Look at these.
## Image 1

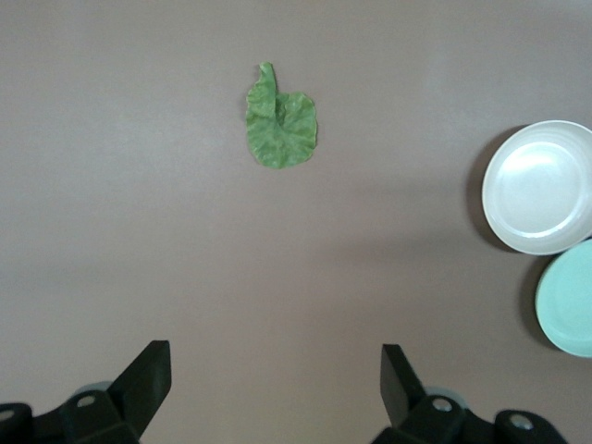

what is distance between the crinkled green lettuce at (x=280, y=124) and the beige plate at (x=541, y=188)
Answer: Around 404 millimetres, point to point.
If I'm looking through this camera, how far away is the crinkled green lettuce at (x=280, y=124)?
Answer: Roughly 527 millimetres from the viewpoint.
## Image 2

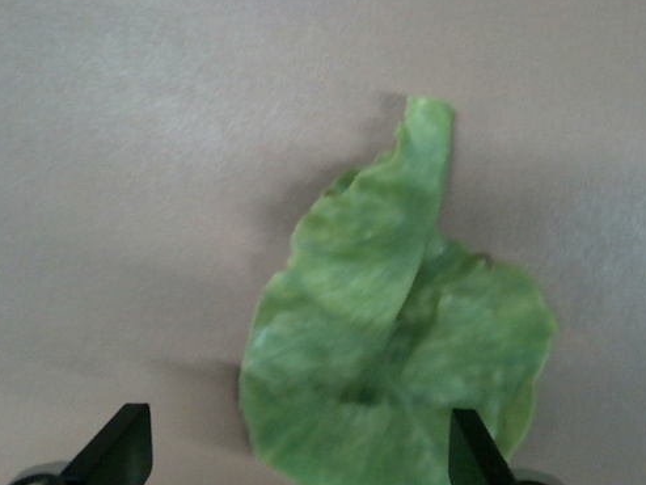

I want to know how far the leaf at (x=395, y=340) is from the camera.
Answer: Around 179 millimetres.
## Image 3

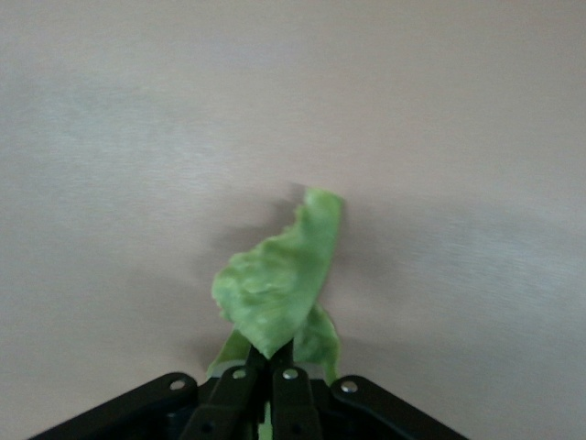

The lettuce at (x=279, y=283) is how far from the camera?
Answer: I'd say 141 millimetres.
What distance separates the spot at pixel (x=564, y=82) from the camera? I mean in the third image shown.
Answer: 155 millimetres from the camera.
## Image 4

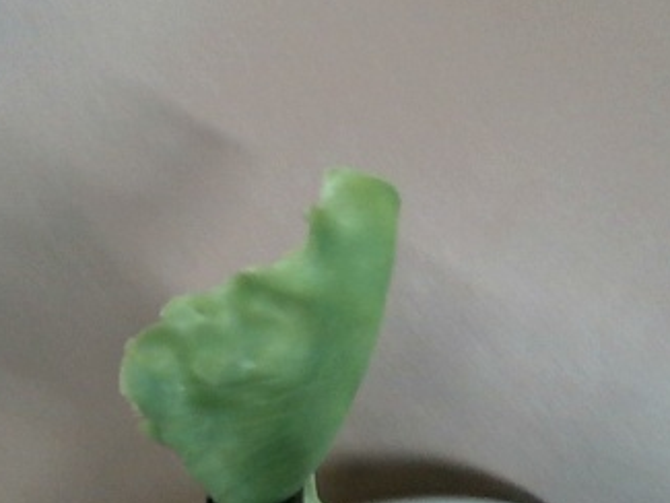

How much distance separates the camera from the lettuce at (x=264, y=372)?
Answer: The lettuce at (x=264, y=372) sits about 136 millimetres away.
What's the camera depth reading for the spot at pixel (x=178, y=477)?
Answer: About 230 millimetres.
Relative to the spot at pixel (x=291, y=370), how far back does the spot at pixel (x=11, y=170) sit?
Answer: 79 millimetres, approximately.
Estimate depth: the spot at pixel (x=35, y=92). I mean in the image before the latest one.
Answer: It's about 154 millimetres away.
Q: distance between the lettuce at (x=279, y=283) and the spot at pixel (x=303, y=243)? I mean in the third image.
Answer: That's roughly 19 millimetres.
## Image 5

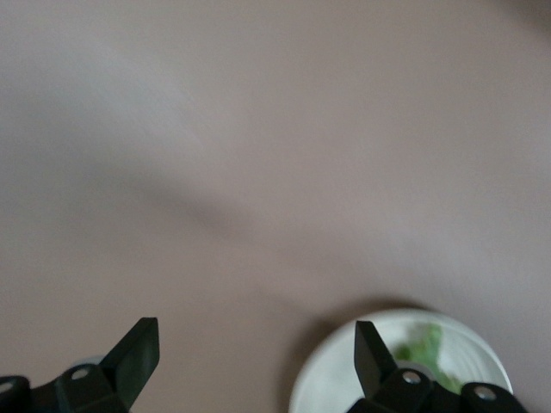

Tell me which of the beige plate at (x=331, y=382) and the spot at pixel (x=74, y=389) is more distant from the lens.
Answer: the beige plate at (x=331, y=382)
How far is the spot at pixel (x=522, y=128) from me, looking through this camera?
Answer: The camera is 291 millimetres from the spot at pixel (x=522, y=128).
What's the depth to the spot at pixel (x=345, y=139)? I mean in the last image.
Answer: Somewhere near 292 millimetres.
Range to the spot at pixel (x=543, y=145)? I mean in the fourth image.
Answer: Its depth is about 240 millimetres.
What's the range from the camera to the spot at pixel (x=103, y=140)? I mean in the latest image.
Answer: Its depth is about 292 millimetres.
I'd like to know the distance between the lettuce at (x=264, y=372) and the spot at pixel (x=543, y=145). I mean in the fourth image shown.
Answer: roughly 138 millimetres
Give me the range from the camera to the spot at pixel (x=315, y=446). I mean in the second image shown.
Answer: 187 millimetres or so.
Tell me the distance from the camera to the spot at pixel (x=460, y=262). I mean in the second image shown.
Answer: The depth is 172 millimetres.
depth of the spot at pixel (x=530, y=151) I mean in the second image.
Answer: It's 165 millimetres away.
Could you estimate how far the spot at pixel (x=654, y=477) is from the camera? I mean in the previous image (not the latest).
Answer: About 254 millimetres from the camera.
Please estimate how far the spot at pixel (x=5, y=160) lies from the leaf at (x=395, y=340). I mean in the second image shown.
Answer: Roughly 150 millimetres in a straight line.
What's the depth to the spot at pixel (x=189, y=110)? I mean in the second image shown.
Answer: Estimated at 170 millimetres.
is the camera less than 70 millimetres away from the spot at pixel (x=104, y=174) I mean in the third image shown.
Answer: no
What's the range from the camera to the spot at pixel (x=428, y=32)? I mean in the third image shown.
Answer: I'd estimate 153 millimetres.
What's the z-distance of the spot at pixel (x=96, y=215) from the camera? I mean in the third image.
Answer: 158 millimetres.
